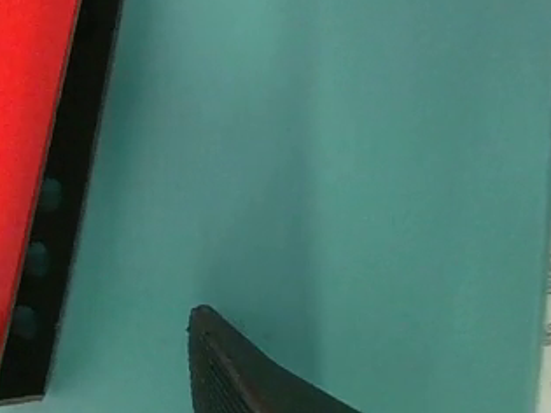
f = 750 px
Looking through the camera, point x=411, y=21 is about 147mm away.
The estimated distance from point x=139, y=256 to point x=397, y=226 is 54mm.
The direct distance between point x=411, y=21 and point x=383, y=312 works out to 54mm.
The camera sees point x=224, y=126 at a depth of 157mm.
The camera sees point x=139, y=256 at a depth of 164mm.
Point x=362, y=284 lies at roughly 153mm from the camera.
Point x=378, y=158 is at a depth of 150mm.
